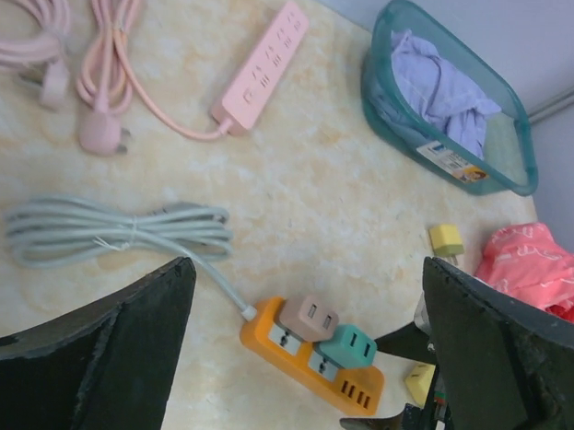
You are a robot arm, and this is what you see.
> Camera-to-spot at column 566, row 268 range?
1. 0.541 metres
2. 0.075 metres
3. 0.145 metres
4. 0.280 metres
1
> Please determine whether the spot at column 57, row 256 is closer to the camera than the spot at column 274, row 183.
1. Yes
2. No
1
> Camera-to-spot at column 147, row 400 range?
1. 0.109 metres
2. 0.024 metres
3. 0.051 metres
1
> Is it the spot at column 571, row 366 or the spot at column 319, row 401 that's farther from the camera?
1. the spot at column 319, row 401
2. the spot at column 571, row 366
1
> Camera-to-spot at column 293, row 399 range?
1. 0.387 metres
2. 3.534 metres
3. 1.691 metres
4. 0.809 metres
1
